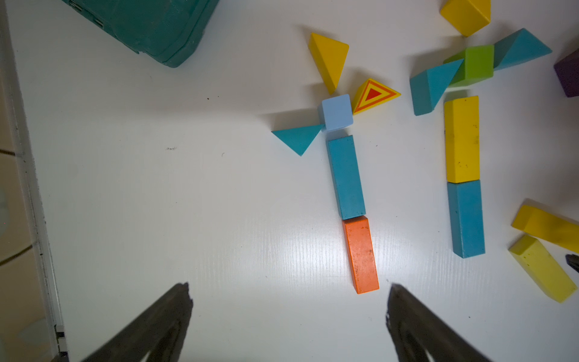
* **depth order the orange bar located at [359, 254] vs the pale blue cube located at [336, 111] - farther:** the orange bar
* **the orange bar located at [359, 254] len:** 0.09 m
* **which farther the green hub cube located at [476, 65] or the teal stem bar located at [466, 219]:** the teal stem bar
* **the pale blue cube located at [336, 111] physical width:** 0.03 m
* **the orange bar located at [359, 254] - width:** 0.03 m
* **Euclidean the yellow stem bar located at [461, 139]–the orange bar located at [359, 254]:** 0.17 m
